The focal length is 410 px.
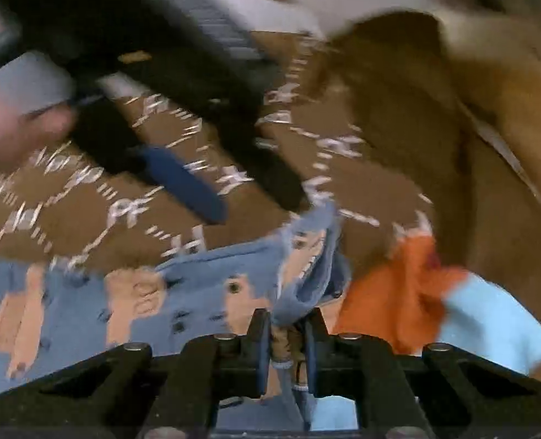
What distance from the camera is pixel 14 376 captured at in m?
0.205

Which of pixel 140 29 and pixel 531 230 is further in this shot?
pixel 531 230

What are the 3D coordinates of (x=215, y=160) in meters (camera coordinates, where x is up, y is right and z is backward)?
(0.050, -0.048, -0.351)

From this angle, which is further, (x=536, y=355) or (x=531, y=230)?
(x=531, y=230)

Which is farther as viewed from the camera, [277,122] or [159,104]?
[159,104]

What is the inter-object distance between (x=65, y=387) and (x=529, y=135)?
0.458 m

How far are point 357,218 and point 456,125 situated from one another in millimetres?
193

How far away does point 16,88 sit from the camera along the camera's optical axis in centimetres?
11.9

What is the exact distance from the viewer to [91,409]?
0.198 ft

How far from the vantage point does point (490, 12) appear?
1.425ft

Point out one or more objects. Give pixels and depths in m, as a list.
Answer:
- pants (6, 319): 0.239 m
- bedspread (365, 170): 0.281 m

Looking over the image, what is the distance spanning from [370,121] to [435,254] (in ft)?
0.531

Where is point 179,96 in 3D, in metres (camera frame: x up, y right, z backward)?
(0.046, -0.034, -0.148)

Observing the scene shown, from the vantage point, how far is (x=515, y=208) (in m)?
0.261

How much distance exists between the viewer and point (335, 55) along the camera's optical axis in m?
0.428

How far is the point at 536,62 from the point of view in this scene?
36.6cm

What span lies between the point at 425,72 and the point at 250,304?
0.313 metres

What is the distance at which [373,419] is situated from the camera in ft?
0.195
